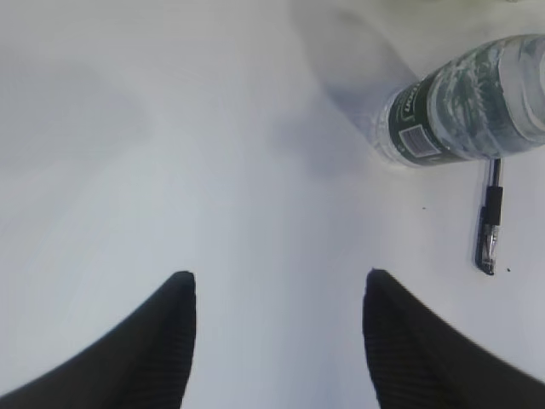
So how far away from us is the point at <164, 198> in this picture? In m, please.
roughly 0.294m
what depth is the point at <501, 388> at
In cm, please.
roughly 6.6cm
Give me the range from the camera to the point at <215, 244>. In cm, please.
roughly 29.8cm
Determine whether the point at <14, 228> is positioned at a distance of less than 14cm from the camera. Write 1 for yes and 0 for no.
0
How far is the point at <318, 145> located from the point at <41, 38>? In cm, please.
roughly 20.3cm
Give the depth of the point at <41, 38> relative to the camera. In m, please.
roughly 0.284m
